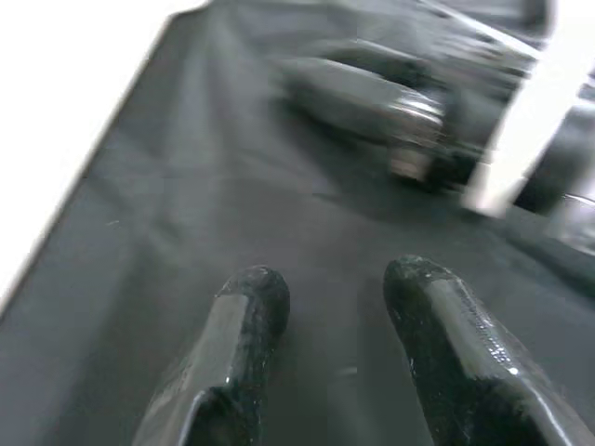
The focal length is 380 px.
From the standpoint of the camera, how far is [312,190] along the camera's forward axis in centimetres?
14.4

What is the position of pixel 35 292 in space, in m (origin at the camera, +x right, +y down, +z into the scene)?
(-0.080, 0.020, 0.113)

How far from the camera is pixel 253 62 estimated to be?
0.190 meters

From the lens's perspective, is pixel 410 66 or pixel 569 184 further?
pixel 410 66

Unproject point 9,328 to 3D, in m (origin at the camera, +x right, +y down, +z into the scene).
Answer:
(-0.083, 0.029, 0.107)

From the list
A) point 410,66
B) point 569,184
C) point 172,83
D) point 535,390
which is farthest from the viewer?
point 172,83

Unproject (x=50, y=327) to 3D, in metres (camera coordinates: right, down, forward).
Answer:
(-0.072, 0.029, 0.107)

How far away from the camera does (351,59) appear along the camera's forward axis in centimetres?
14.4

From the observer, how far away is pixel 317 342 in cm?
10.2

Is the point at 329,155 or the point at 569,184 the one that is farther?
the point at 329,155

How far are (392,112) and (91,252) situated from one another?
0.106 meters

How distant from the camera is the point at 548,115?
0.098 meters

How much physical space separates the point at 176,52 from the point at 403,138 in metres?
0.131

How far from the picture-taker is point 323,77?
134 millimetres

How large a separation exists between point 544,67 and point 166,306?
0.123 metres

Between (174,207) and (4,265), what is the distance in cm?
5.2

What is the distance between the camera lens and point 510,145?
0.340 feet

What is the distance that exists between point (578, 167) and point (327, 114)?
0.078 m

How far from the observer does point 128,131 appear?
154 mm

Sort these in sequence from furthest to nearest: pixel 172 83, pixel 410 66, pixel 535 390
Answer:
pixel 172 83, pixel 410 66, pixel 535 390

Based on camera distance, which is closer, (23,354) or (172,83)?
(23,354)

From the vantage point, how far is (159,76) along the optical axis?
6.94 inches
